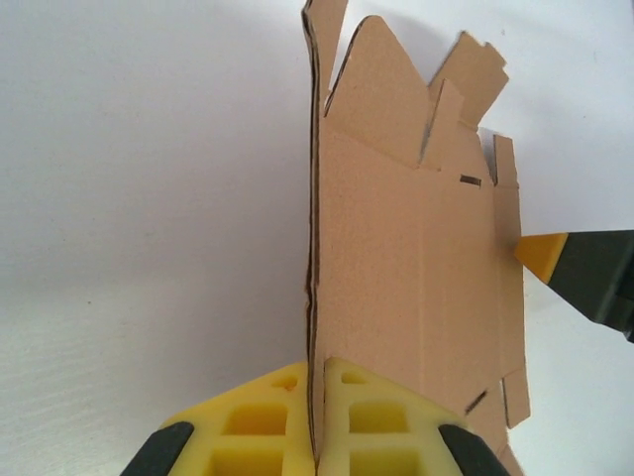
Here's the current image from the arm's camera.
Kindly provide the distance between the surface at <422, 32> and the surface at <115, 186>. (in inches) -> 9.0 inches
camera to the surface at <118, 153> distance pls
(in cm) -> 15.5 centimeters
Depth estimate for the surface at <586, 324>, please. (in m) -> 0.384 meters
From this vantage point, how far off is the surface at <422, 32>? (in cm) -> 26.8 centimeters
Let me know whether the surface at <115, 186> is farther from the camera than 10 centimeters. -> yes
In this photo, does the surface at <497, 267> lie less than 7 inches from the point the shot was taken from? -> no
